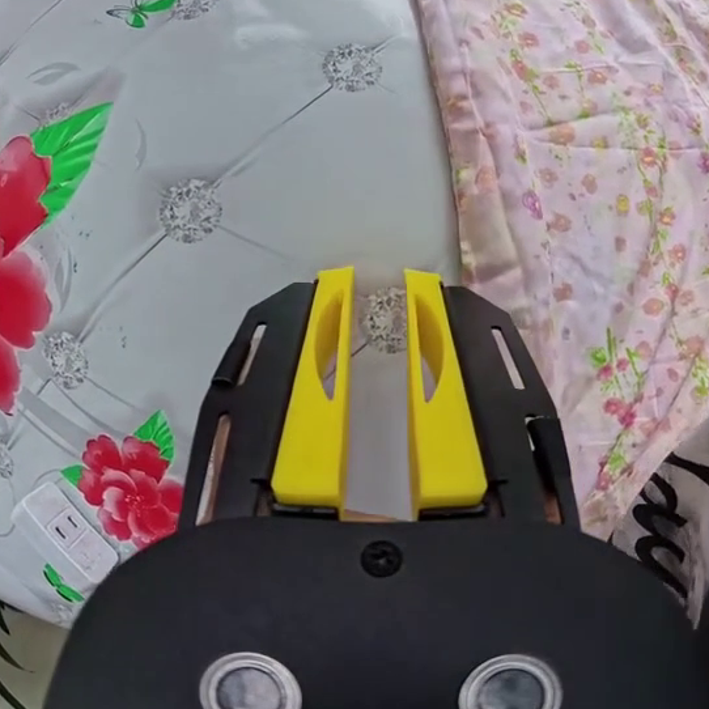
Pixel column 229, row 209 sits 163 mm from the camera.
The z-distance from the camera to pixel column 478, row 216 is 160 mm.
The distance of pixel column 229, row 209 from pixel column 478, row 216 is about 121 mm.
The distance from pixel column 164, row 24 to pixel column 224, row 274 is 160 mm.
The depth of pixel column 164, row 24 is 141 mm.
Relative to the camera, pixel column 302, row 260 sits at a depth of 169 mm.
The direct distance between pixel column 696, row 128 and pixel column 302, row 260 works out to 288 mm.
